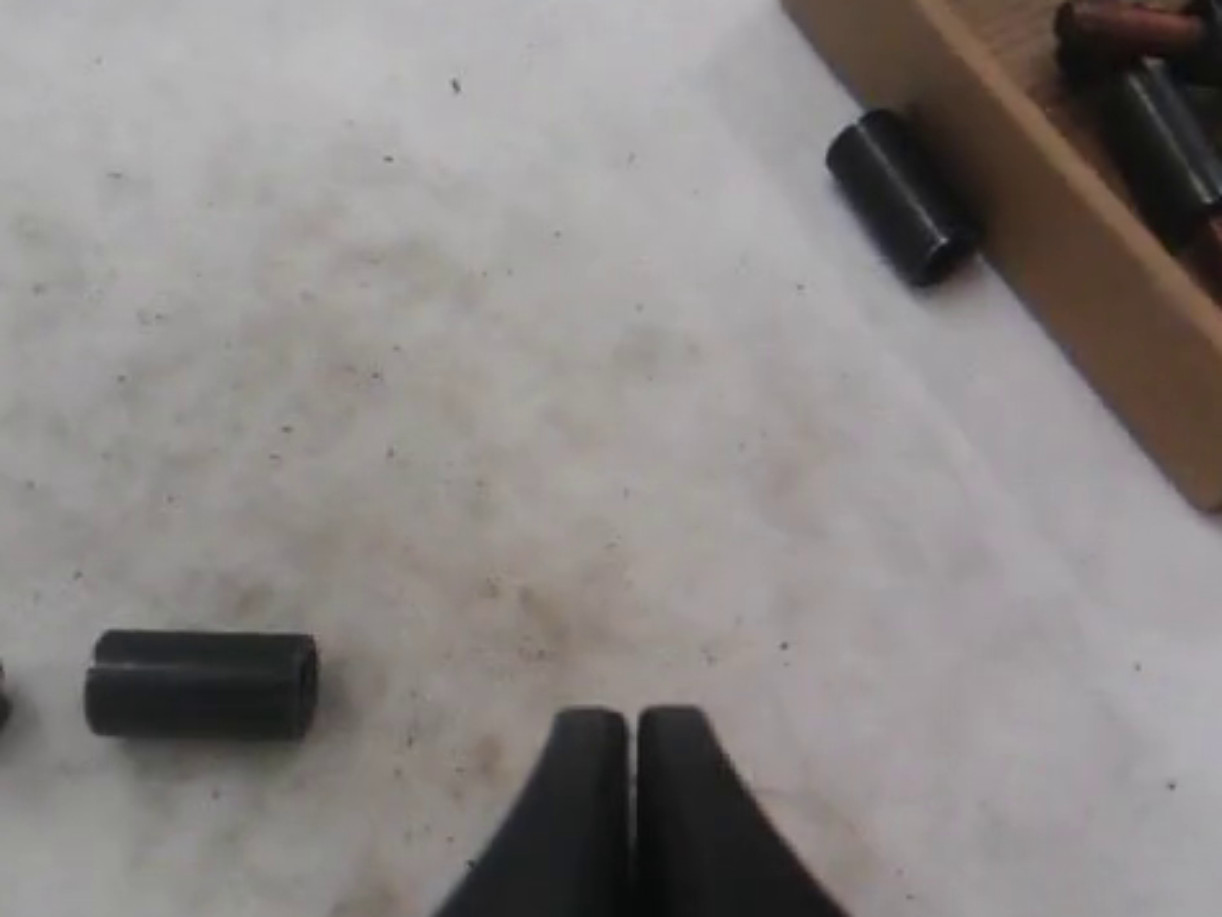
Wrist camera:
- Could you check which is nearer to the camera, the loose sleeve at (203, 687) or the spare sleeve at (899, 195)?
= loose sleeve
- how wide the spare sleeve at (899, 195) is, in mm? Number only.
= 18
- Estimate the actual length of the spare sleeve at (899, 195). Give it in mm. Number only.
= 36
